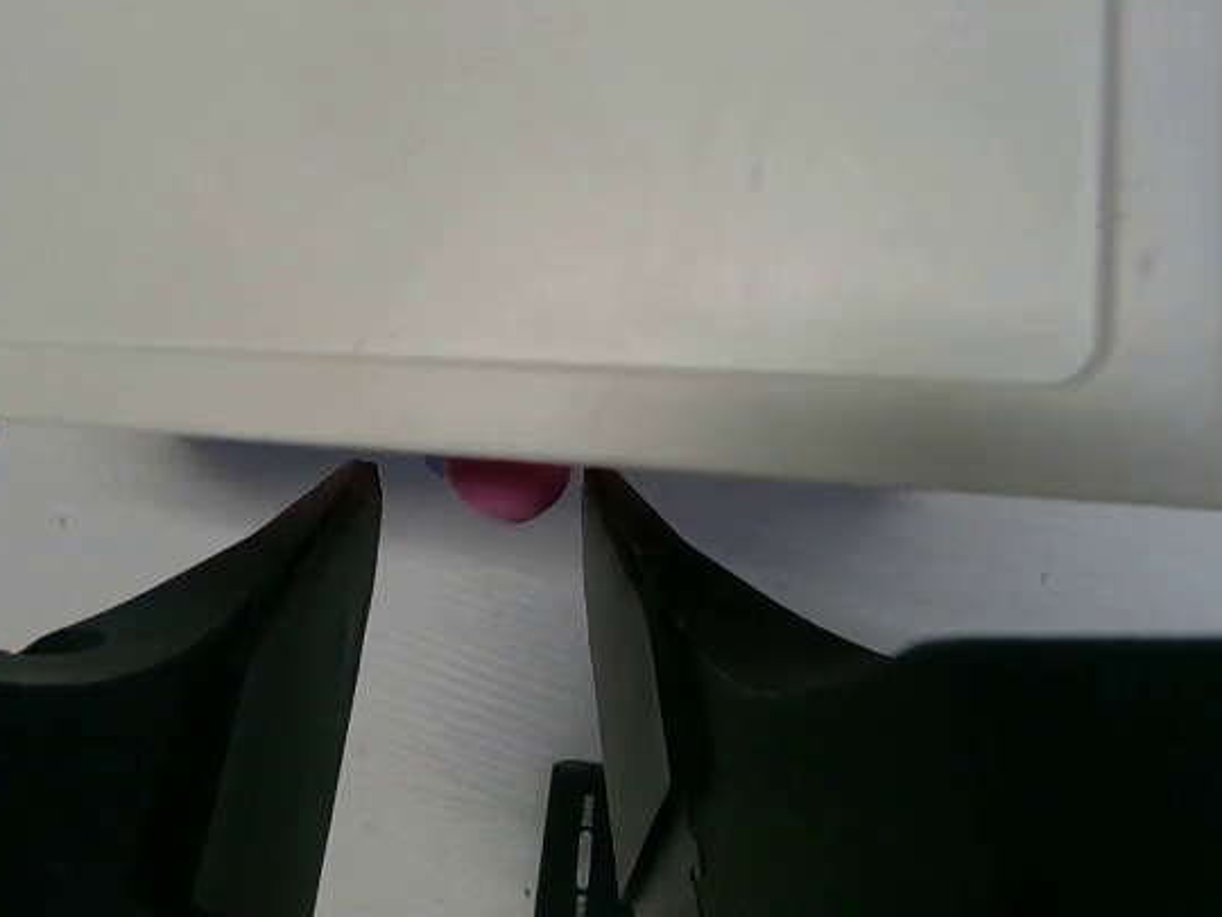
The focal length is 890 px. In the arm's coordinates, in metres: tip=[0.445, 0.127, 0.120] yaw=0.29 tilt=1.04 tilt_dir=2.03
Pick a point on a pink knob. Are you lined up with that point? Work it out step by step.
Pink knob: pixel (508, 487)
Where the gripper would land, going straight down: (479, 485)
Gap right in the image ~ 0.011 m
Gap up in the image ~ 0.000 m
Image right, in the arm's axes = (cos(yaw), sin(yaw)) = (cos(0.29), sin(0.29)) = (0.958, 0.286)
Image up, in the arm's axes = (-sin(yaw), cos(yaw)) = (-0.286, 0.958)
Move = gap right * image right + gap up * image up = 0.011 * (0.958, 0.286) + 0.000 * (-0.286, 0.958) = (0.011, 0.003) m
New position = tip + move = (0.445, 0.127) + (0.011, 0.003) = (0.456, 0.130) m
Distance to move = sqrt(0.011**2 + 0.003**2) = 0.011 m
Lined up (within 0.02 m)? 0.011 < 0.02, so yes
